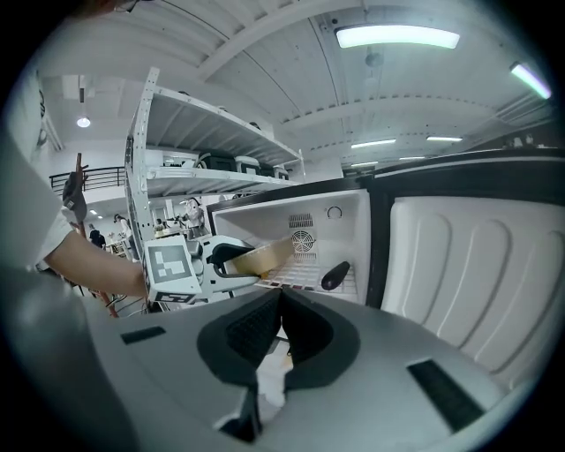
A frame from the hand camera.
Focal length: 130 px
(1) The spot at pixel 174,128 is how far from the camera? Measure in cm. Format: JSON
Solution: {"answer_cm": 64.1}
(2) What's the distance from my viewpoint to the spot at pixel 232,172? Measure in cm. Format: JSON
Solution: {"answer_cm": 75.7}
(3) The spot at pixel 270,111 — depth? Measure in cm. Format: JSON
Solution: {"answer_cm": 201.1}
